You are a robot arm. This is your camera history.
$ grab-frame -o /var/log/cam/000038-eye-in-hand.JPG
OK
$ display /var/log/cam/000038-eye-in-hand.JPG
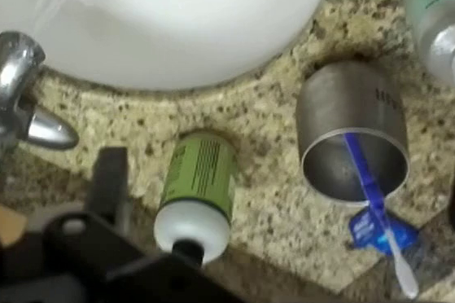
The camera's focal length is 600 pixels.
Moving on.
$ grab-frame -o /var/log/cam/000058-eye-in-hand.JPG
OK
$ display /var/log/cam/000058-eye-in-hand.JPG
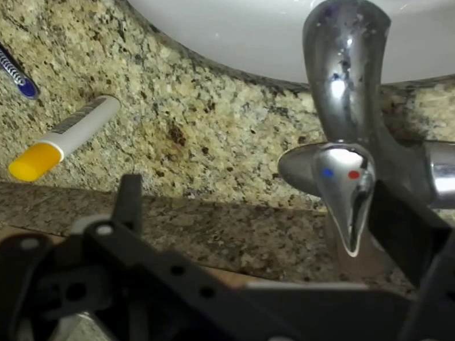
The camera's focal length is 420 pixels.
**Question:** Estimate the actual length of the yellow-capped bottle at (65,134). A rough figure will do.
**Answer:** 117mm

